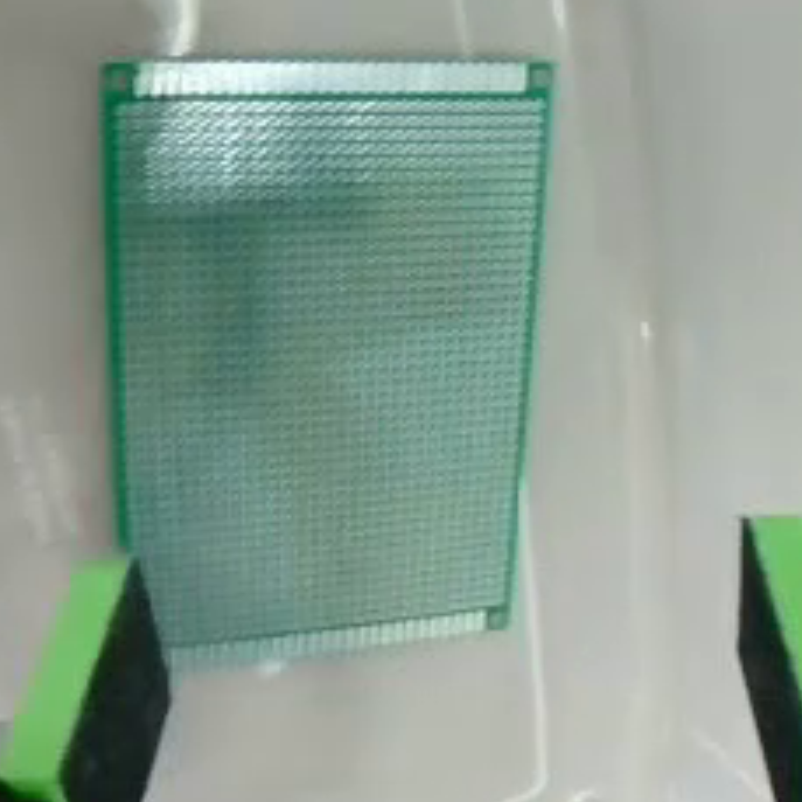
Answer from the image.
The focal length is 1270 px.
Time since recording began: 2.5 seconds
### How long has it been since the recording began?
It has been 2.5 seconds since the recording began.

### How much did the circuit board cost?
The photo doesn't show what the circuit board cost.

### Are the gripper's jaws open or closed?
The gripper's jaws are open, with a wide gap between them.

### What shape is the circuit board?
A flat rectangle

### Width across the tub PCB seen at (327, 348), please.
about 81 millimeters

